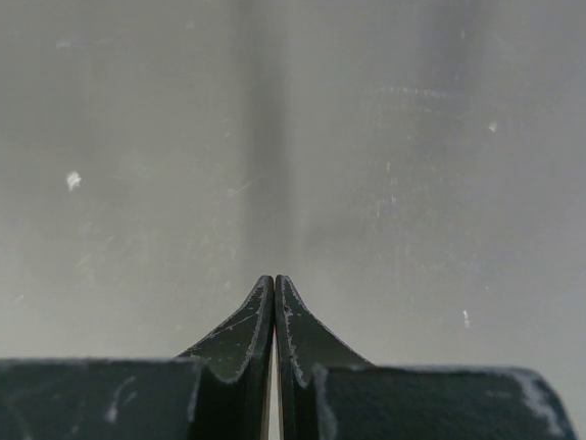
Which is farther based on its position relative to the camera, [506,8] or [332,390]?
[506,8]

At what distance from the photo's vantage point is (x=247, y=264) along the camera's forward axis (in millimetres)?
175

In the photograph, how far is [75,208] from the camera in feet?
0.55

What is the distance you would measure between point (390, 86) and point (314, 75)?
0.092ft

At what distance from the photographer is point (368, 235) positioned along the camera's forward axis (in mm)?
169

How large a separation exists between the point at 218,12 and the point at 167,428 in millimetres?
143

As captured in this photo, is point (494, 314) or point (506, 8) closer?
point (506, 8)

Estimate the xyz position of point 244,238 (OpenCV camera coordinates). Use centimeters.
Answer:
(-2.1, 0.8, 17.0)

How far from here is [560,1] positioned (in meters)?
0.14

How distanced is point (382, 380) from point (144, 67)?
0.15 meters

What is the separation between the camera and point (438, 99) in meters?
0.15

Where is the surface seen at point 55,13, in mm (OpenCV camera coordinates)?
(-85, -74, 141)

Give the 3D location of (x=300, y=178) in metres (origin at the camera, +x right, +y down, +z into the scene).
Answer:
(0.003, -0.017, 0.161)

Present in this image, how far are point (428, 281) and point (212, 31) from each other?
0.13 metres

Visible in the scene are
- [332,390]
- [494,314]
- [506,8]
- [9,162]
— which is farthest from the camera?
[494,314]

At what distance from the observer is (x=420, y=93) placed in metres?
0.15

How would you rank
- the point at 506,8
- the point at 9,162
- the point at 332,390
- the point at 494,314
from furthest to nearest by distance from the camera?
the point at 494,314, the point at 9,162, the point at 506,8, the point at 332,390

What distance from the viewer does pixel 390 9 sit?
0.458ft

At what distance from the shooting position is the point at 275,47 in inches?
5.68

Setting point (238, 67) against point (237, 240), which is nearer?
point (238, 67)

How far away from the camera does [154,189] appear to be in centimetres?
16.3

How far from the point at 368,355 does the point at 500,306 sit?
6.4 cm
